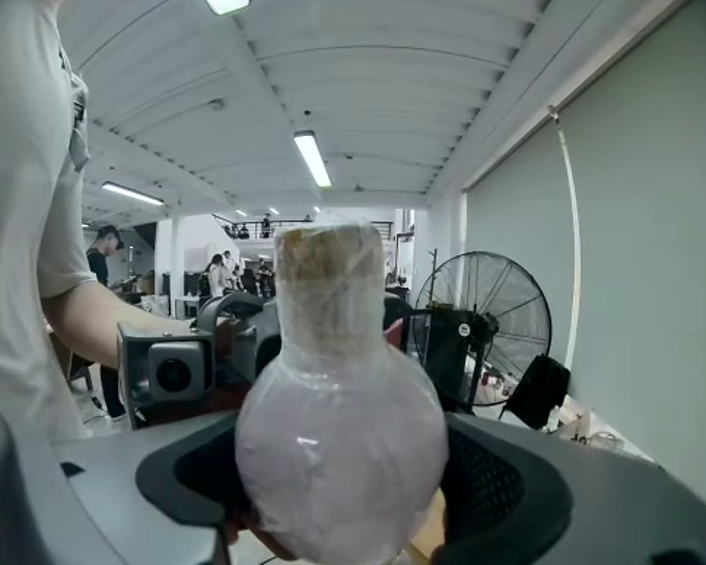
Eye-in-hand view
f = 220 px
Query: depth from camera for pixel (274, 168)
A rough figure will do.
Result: Close to 3.2 meters.
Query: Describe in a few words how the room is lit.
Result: Lit by white ceiling lights
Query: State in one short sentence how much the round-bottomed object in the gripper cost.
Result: The photo can't show what it cost.
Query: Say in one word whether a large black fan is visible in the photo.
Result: Yes
